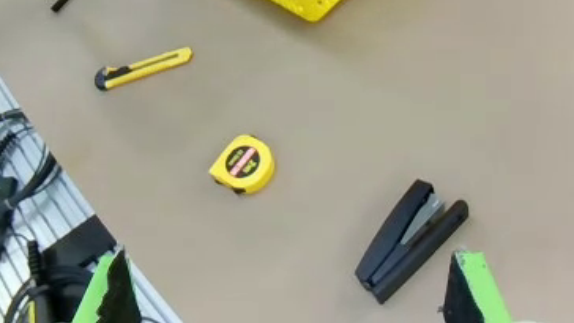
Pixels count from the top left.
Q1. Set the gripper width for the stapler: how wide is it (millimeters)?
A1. 53 mm.

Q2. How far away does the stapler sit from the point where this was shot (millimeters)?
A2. 511 mm.

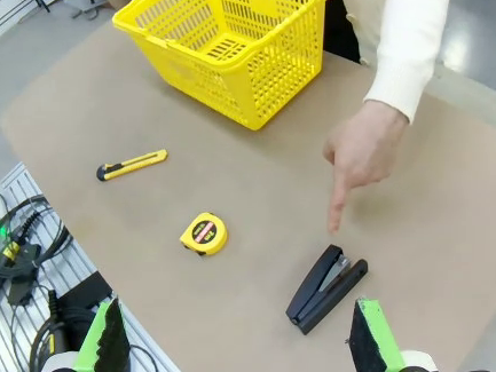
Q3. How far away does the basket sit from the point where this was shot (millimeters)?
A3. 891 mm.

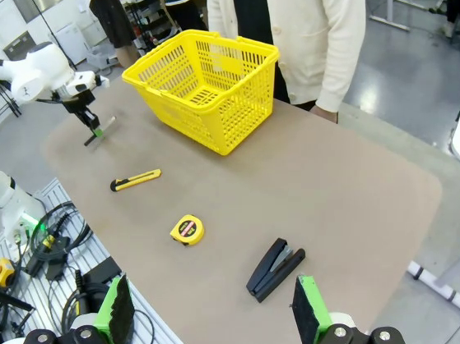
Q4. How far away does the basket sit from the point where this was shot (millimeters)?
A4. 894 mm.

